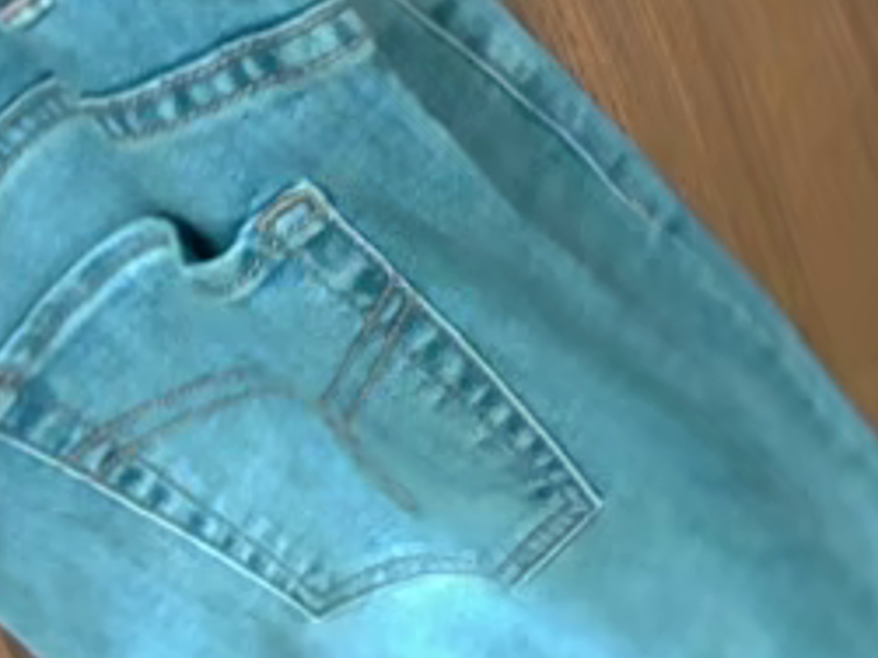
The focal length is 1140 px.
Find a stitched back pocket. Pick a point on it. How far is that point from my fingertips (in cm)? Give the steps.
Where the fingertips would meet: pixel (463, 650), depth: about 9.5 cm
Stitched back pocket: pixel (250, 386), depth: about 29.8 cm
Ahead = object depth - fingertip depth = 29.8 - 9.5 = 20.3 cm
Right of the fingertips: about -5.8 cm
Down from the fingertips: about 0.3 cm
Total distance = sqrt(ahead^2 + right^2 + down^2) = sqrt(20.3^2 + (-5.8)^2 + 0.3^2) = 21.1 cm
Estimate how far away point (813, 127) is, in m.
0.39
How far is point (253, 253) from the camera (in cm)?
29.0
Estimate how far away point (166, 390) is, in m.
0.29
